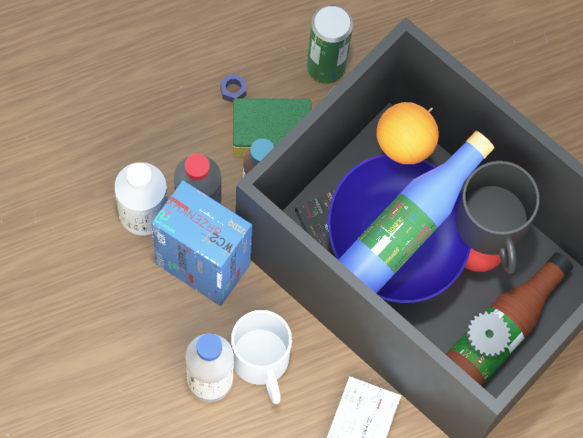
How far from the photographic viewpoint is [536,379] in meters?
2.084

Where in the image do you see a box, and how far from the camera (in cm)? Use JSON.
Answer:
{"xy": [201, 243], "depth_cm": 199.2}

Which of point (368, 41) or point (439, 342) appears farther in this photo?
point (368, 41)

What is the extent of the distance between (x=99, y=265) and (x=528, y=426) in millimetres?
580

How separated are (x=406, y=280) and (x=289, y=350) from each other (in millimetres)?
172

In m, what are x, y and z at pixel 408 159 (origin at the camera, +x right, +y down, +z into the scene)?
(0.141, -0.072, 2.019)

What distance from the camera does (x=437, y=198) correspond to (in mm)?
1963

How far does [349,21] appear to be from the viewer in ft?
6.976

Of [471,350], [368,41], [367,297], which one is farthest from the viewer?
[368,41]

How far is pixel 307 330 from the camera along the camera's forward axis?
212.6cm

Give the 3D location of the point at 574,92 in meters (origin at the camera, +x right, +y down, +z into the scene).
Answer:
(0.380, -0.169, 2.253)

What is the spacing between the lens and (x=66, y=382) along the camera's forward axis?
6.860 ft

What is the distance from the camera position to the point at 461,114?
2.093m

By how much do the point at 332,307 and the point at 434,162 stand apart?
0.282 metres

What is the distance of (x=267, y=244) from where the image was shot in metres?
2.043

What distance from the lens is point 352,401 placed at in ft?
6.797

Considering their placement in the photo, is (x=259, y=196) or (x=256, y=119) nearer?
(x=259, y=196)

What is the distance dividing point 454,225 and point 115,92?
0.490 meters

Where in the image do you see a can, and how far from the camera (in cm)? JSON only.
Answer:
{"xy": [329, 44], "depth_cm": 212.5}
